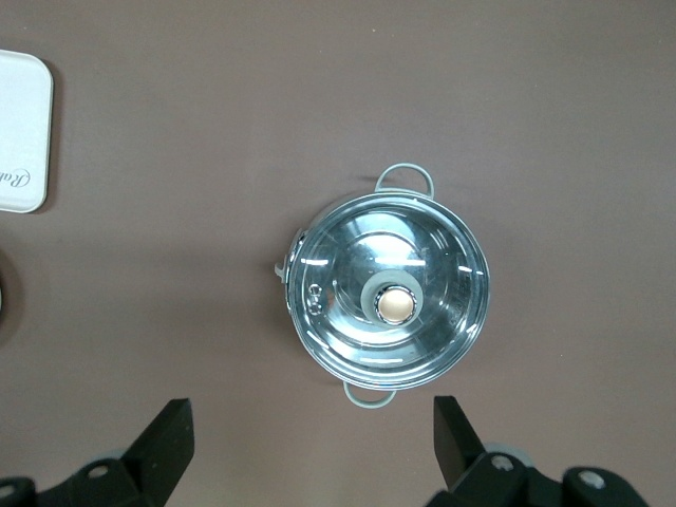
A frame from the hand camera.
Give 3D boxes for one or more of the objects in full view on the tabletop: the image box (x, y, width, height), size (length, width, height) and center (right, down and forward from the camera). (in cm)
- silver pot with lid: [276, 164, 213, 244], [30.7, 23.4, 19.3], [7.3, 6.6, 52.1] cm

